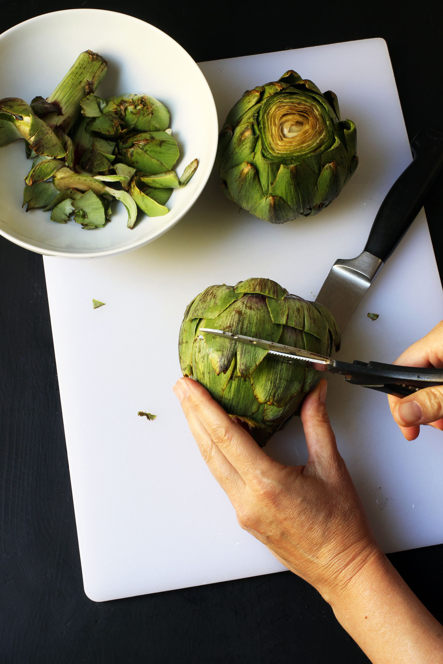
Operator: Can you tell how far the artichoke at (x=254, y=365) is from the camera in cm? Reply in plain English.
Robot: 44.7 centimetres or so.
Operator: depth from camera for the green leaf fragment at (x=149, y=151)
I need it in cm. Reply in plain English.
Robot: Somewhere near 52.2 centimetres.
Operator: Measure the green leaf fragment at (x=149, y=151) for me, longest side. I need it in cm. Reply in plain English.
Robot: Looks like 4.4 centimetres.
Operator: Could you tell me how long the scissors blade at (x=271, y=346) is in the real world in cm? Reply in plain English.
Robot: It's 8.4 centimetres long.
